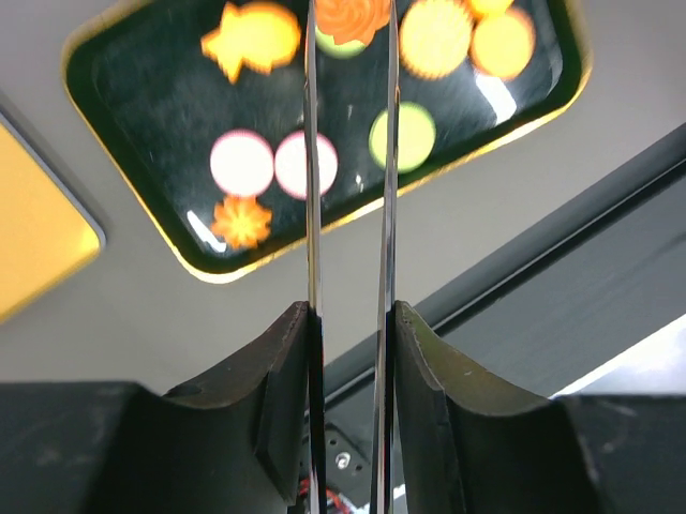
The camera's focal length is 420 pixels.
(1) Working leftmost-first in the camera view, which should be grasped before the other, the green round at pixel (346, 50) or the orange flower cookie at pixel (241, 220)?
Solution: The orange flower cookie.
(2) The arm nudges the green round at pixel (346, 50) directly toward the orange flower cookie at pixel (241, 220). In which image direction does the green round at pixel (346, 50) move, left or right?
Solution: Left.
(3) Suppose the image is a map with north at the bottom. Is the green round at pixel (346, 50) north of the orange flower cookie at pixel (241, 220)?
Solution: No.
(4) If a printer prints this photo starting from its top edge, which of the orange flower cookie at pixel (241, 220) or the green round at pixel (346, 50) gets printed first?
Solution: The green round.
